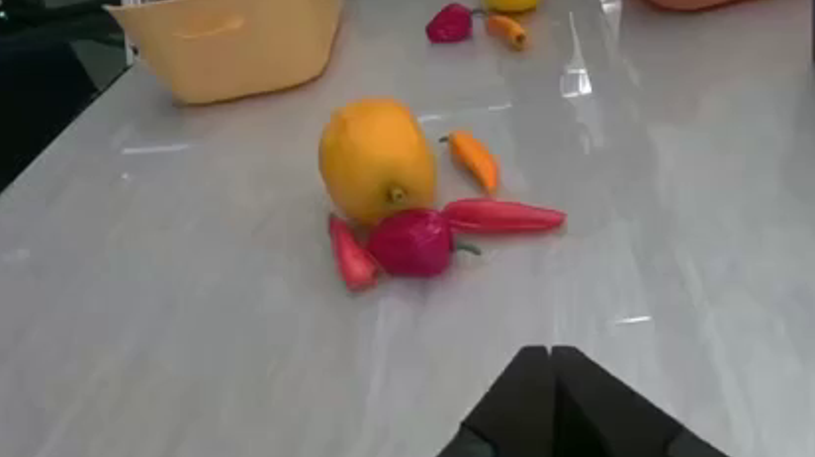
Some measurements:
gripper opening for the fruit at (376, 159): 2.0 in
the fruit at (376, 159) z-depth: 11.3 in
